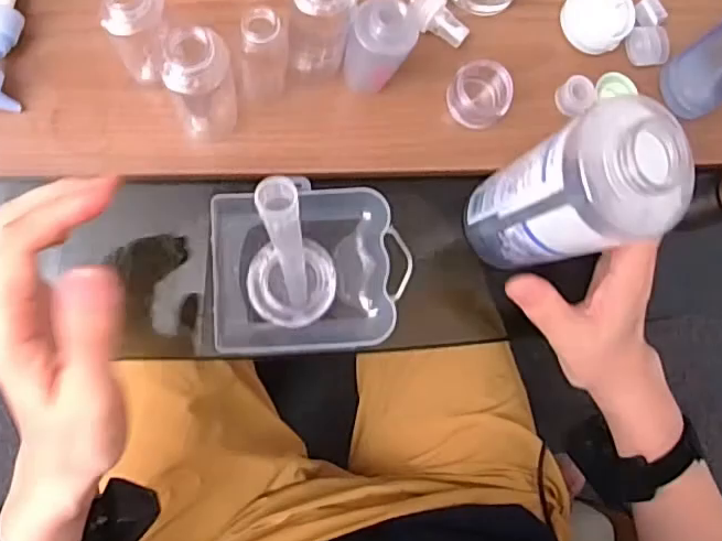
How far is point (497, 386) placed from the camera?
2.203 feet

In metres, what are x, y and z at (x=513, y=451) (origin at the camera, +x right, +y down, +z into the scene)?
(0.149, 0.173, 0.618)

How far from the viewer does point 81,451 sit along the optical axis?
0.273 metres

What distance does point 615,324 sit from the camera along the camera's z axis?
1.235ft

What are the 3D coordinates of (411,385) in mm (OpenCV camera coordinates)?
(54, 118, 688)

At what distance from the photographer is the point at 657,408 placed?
0.404m

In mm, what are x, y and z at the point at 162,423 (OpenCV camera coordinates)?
(-143, 118, 484)

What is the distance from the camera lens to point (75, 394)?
0.258m

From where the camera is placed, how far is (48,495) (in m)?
0.286

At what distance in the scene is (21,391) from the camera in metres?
0.259

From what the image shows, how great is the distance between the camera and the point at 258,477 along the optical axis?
1.716ft

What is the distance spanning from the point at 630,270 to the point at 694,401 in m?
0.936

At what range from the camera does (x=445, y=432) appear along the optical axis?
644 millimetres
